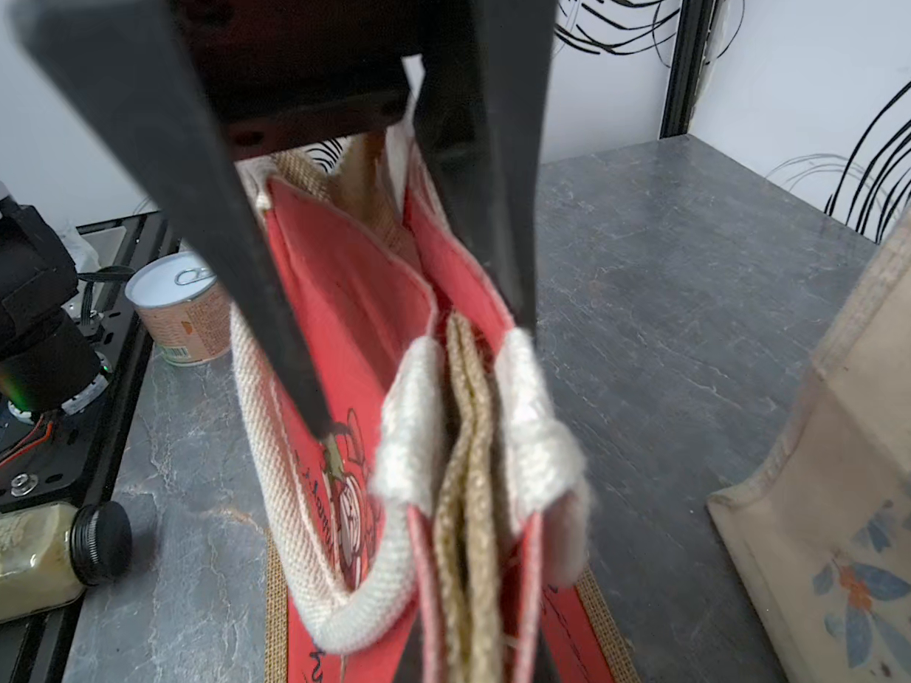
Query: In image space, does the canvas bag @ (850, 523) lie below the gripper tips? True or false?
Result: False.
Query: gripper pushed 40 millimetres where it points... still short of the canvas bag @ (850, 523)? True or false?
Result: true
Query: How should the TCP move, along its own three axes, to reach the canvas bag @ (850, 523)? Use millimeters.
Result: In gripper coordinates, the offset from the fingertips to the canvas bag @ (850, 523) is 170 millimetres to the right, 83 millimetres down and 107 millimetres forward.
